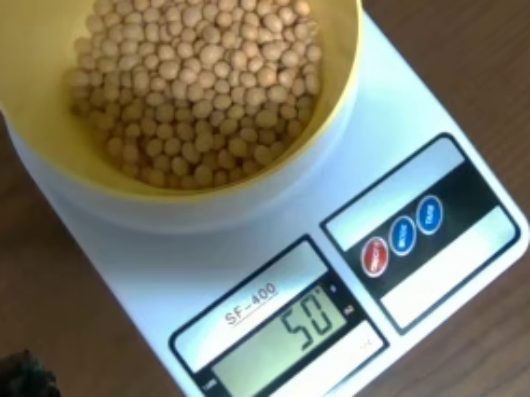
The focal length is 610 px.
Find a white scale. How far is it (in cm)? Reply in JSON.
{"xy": [280, 304], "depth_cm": 23.6}
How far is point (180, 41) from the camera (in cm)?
22.7
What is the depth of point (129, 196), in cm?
17.8
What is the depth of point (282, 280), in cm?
23.7
